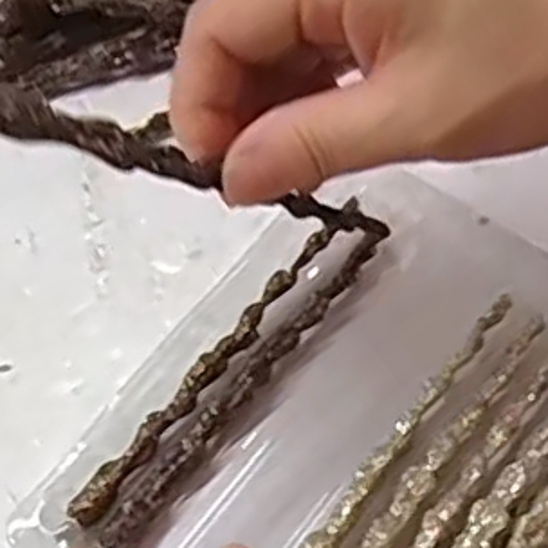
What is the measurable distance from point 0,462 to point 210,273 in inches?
3.88

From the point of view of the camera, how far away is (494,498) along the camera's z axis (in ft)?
0.985

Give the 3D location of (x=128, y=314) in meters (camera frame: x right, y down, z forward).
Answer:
(-0.051, 0.015, 0.360)

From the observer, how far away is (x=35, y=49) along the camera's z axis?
41.4cm

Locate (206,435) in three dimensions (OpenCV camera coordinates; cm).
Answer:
(-2.2, 5.2, 32.5)

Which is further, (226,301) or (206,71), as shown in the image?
(226,301)

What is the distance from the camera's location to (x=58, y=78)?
0.415 meters

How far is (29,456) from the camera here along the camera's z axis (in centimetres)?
33.0

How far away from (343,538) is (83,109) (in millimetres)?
204

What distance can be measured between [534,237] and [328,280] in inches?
3.27

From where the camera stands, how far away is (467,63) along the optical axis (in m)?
0.252

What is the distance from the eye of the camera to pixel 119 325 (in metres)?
0.358

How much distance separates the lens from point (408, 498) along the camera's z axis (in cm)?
31.1

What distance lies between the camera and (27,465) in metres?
0.329

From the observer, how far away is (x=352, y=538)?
310 mm

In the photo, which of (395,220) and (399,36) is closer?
(399,36)

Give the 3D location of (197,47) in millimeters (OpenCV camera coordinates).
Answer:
(-20, -58, 266)

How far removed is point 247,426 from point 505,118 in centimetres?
13.5

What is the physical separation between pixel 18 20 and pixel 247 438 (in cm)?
19.3

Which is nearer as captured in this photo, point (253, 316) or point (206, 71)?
point (206, 71)
